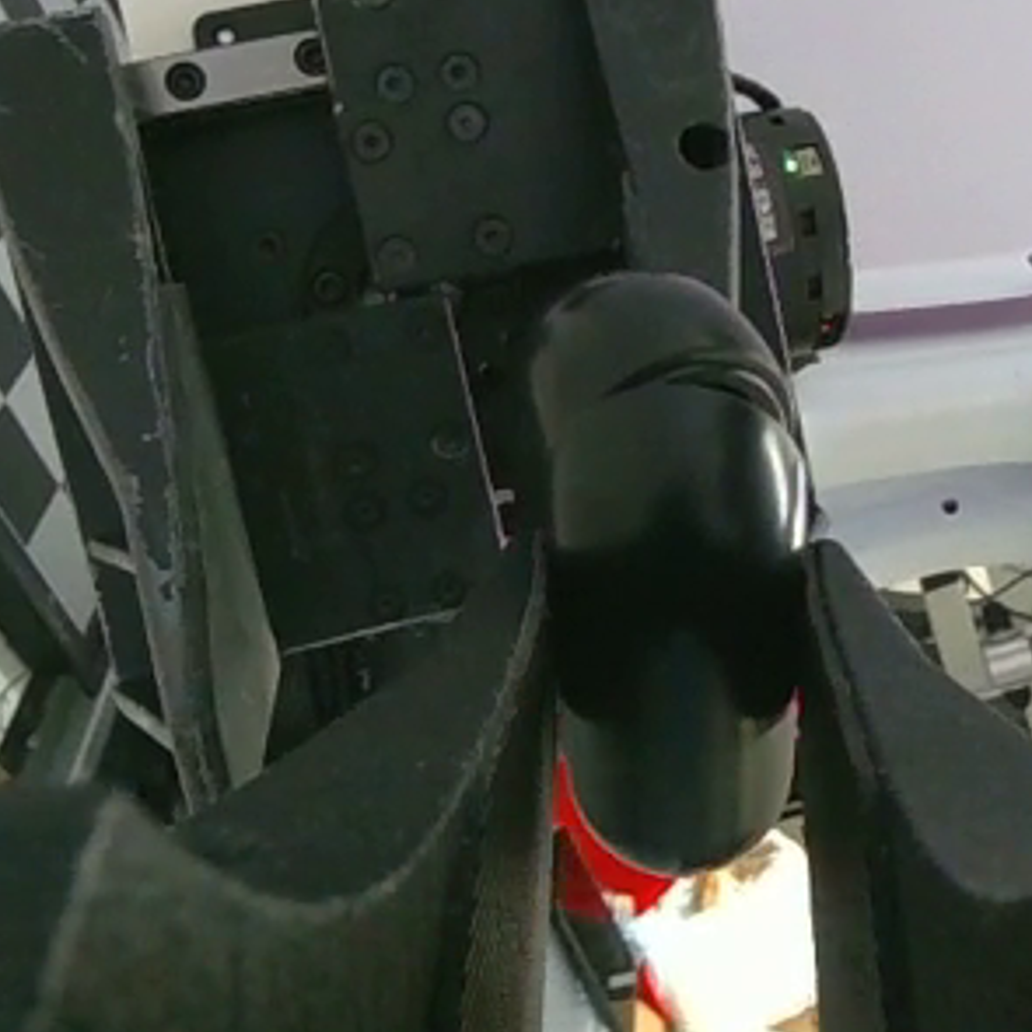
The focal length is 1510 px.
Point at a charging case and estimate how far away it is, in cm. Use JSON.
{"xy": [662, 561], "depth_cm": 12.8}
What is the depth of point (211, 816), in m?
0.079
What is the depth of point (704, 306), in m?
0.141
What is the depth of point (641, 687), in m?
0.132
